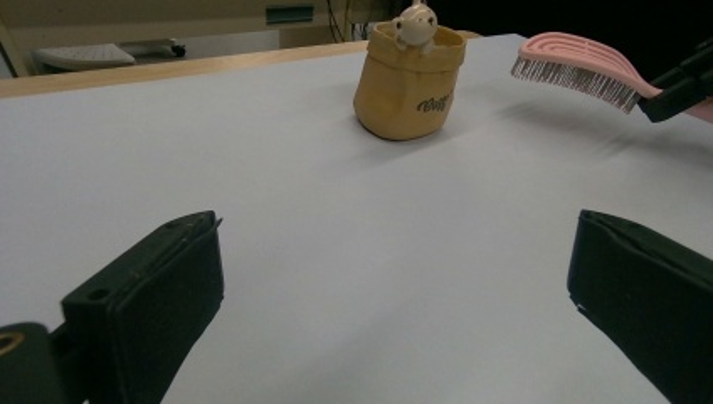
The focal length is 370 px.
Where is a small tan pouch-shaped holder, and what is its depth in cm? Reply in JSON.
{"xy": [407, 81], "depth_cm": 27.3}
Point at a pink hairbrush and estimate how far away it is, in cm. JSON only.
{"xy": [562, 59], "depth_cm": 32.9}
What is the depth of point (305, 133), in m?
0.30
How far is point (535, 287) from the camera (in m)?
0.20
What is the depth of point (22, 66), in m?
1.05
